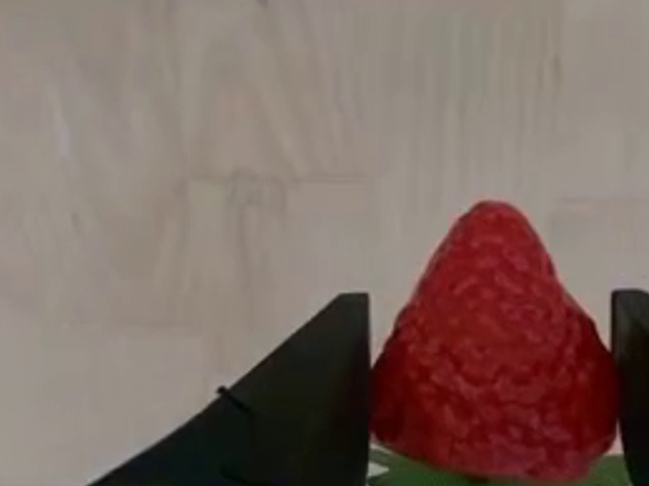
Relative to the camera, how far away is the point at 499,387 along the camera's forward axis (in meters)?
0.091

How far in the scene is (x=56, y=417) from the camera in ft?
0.813

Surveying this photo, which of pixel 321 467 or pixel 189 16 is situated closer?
pixel 321 467

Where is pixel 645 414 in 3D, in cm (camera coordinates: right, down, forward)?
(3.5, 1.9, 8.7)

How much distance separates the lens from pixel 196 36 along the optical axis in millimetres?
203

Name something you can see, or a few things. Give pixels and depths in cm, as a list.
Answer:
- red strawberry (494, 346): 9.2 cm

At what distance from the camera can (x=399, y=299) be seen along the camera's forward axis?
216 millimetres

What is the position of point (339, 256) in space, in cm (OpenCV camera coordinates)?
(0.5, 0.3, 21.5)

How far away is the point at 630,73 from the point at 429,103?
0.160 feet

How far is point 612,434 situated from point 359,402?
3.2 centimetres

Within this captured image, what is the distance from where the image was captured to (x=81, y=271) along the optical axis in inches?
9.08

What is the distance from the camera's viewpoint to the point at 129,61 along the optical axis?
209 millimetres

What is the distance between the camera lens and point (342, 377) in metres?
0.079

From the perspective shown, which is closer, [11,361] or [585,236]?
[585,236]

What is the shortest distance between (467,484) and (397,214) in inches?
4.66

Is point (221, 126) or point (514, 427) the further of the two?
point (221, 126)

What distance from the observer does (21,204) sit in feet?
0.747
